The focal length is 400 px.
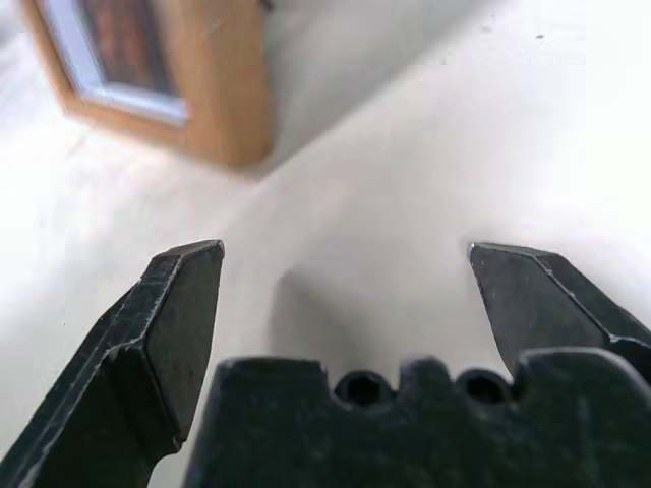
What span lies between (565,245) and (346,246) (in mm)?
59

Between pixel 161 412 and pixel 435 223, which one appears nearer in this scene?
pixel 161 412

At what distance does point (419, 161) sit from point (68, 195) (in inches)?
5.98

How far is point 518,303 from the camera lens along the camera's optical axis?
0.269ft

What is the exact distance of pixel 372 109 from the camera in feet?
0.50

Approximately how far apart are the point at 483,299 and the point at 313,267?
0.158 ft

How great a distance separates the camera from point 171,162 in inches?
6.63

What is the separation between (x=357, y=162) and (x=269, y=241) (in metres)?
0.04

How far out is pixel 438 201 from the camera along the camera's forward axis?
122 mm

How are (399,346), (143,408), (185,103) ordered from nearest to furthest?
(143,408) < (399,346) < (185,103)

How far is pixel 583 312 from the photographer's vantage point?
0.212 feet

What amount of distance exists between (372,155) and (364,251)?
39 mm

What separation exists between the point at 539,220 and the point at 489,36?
0.291 ft

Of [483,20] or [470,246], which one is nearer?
[470,246]

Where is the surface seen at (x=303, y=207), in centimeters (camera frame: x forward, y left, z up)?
(13.5, 0.6, 1.2)

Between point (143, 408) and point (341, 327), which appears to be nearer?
point (143, 408)

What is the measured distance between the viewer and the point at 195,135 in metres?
0.15

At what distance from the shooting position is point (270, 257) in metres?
0.13

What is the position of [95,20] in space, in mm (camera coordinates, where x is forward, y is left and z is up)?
(151, 86, 85)

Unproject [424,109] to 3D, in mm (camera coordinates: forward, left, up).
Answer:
(144, -38, 49)

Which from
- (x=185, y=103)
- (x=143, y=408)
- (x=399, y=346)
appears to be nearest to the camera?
(x=143, y=408)

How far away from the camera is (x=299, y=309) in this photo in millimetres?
114

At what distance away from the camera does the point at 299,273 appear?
0.398 ft
